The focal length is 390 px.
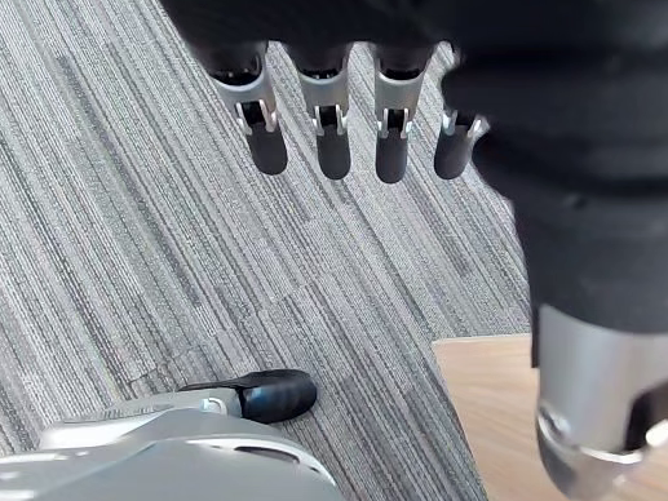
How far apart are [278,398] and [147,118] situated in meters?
0.452

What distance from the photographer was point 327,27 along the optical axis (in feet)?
0.225

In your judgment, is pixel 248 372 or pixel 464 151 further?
pixel 248 372

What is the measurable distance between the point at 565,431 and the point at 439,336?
0.605 m

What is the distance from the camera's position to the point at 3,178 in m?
0.559

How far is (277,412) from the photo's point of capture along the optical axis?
1.774 ft

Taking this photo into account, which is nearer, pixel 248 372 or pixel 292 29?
pixel 292 29

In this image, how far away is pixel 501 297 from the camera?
2.263 feet

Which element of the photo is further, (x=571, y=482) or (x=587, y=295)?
(x=571, y=482)

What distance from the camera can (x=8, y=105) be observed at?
58.1 cm

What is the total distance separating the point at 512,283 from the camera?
70.2 cm

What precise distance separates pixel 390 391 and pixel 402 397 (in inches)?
0.82

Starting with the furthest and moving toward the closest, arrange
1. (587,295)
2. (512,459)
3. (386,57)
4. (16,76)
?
(16,76) → (512,459) → (386,57) → (587,295)

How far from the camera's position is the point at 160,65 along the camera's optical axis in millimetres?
643

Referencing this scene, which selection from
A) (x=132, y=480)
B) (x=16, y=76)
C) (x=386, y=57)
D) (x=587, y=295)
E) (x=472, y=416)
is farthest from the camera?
(x=16, y=76)

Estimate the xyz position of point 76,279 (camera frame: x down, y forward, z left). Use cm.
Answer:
(3.7, 55.3, 33.1)

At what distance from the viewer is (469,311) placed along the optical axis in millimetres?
670

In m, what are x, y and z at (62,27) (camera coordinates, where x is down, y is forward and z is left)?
(-0.330, 0.622, 0.397)

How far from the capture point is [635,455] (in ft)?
0.207

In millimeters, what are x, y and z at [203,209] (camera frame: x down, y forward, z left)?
(-61, 610, 191)

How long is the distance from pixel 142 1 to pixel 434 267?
0.643m

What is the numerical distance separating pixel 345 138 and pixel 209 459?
150 mm

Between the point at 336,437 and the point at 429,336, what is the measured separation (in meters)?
0.211
